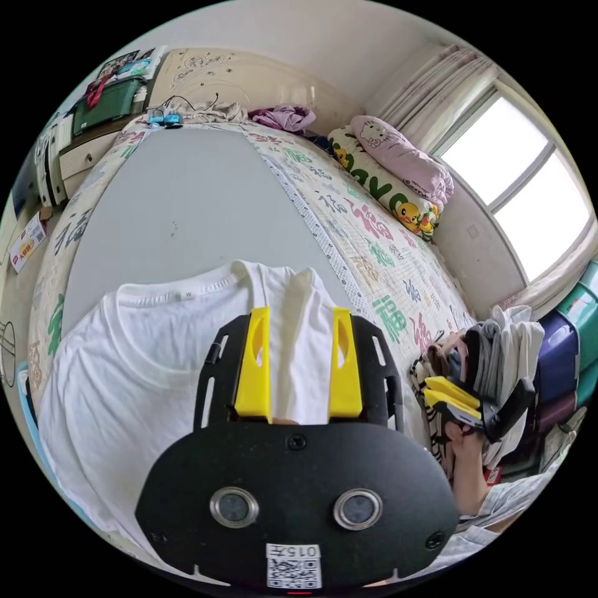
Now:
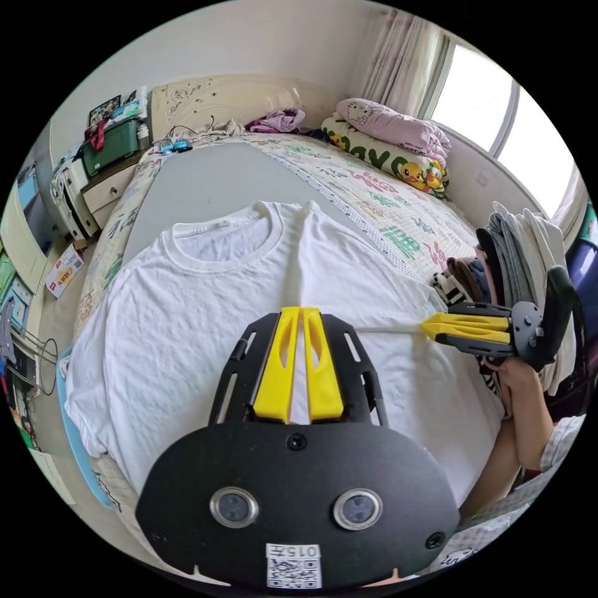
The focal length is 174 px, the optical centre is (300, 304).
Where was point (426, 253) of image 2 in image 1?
[410, 332]
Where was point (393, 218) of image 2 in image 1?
[387, 284]
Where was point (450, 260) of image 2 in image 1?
[431, 346]
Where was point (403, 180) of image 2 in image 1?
[397, 218]
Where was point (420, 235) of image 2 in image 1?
[408, 306]
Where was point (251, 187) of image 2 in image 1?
[233, 215]
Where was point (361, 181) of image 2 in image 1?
[360, 221]
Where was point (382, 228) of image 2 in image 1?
[375, 301]
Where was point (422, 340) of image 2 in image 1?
hidden
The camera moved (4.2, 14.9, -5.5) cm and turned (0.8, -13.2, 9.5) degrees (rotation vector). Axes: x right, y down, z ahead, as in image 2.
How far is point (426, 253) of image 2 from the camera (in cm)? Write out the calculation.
In image 1: (410, 332)
Lens distortion: too large to triangulate
Depth by eye ≈ 36.2 cm
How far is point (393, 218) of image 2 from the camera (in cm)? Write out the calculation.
In image 1: (387, 284)
Lens distortion: too large to triangulate
Depth by eye ≈ 41.8 cm
